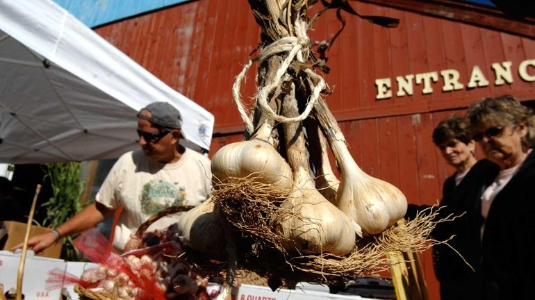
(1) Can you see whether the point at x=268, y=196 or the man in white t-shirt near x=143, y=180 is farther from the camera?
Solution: The man in white t-shirt near x=143, y=180.
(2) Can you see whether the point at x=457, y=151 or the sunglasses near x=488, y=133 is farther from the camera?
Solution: The point at x=457, y=151.
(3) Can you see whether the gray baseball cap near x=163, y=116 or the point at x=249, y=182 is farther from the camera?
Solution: The gray baseball cap near x=163, y=116.
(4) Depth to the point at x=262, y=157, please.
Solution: 67.1 centimetres.
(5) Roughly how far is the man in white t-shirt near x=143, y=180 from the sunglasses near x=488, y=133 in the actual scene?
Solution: 121.7 centimetres.
